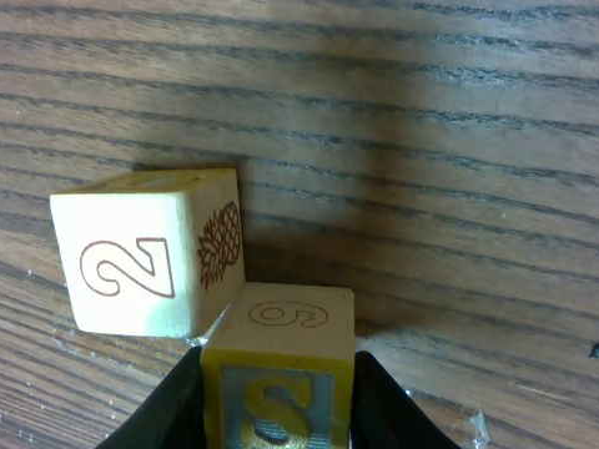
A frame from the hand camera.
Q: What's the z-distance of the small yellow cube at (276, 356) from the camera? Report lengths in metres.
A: 0.076
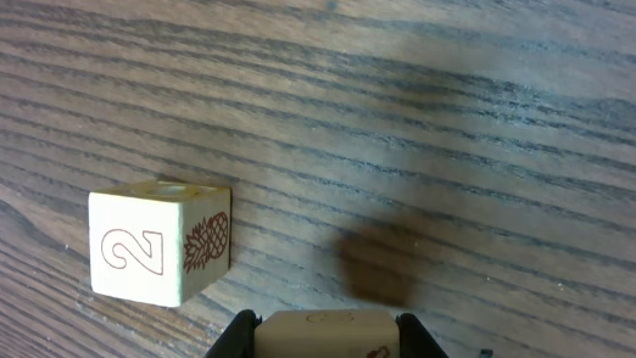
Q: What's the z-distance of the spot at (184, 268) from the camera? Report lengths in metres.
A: 0.112
